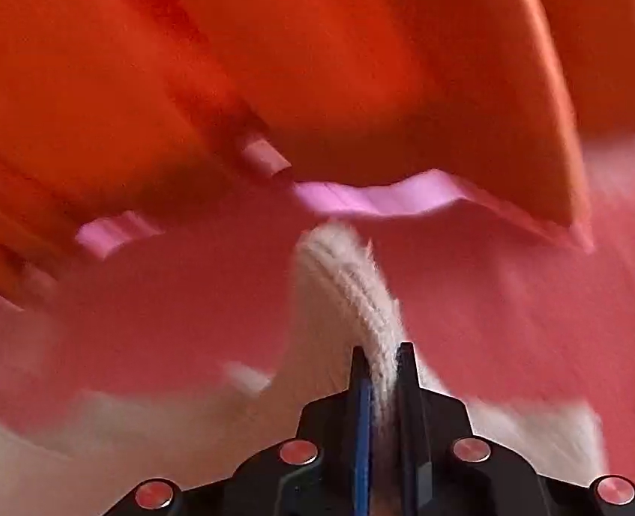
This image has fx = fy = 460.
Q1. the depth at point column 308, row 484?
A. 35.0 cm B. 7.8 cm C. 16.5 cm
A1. B

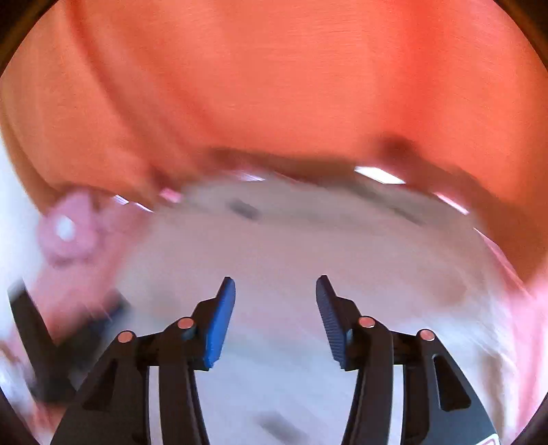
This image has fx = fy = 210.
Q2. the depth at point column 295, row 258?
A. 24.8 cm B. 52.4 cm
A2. A

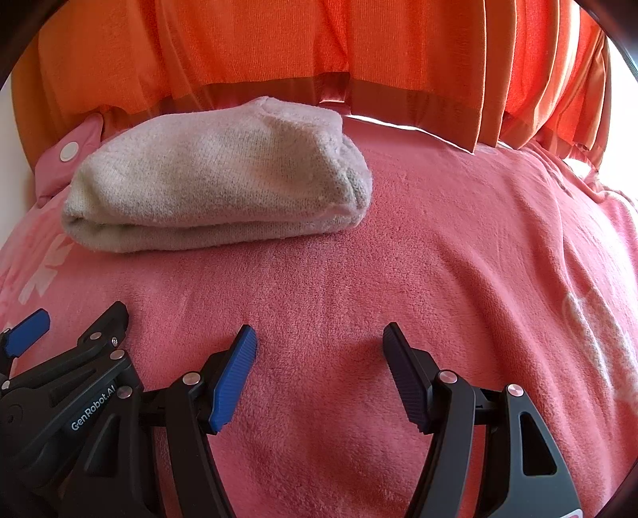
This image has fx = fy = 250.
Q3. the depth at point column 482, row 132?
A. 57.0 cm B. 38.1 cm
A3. B

